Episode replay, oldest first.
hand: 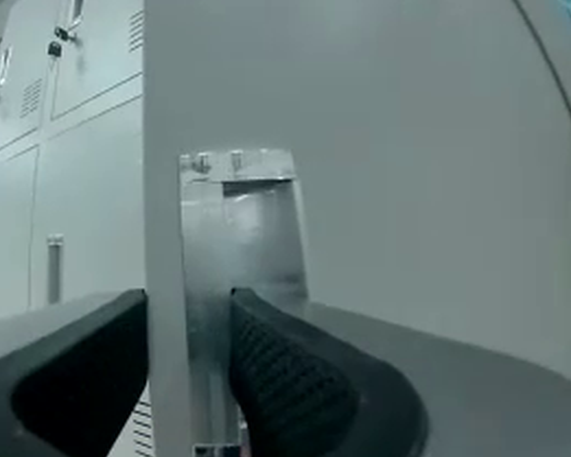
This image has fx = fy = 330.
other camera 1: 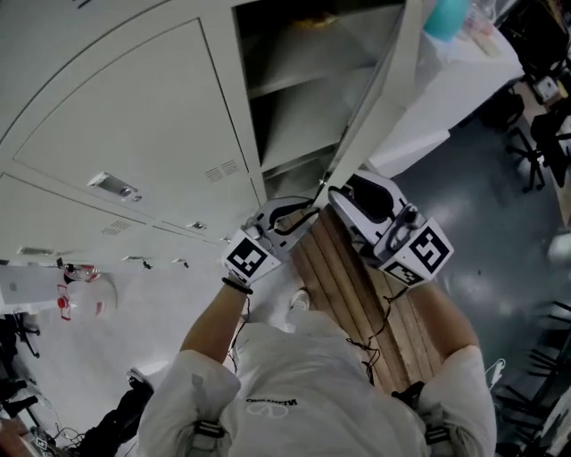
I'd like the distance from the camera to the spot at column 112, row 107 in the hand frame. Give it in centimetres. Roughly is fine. 33 cm.
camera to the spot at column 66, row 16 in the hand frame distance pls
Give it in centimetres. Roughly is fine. 40 cm.
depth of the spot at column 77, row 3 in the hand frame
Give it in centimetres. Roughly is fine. 39 cm.
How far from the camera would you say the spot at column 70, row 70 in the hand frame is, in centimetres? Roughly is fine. 38 cm.
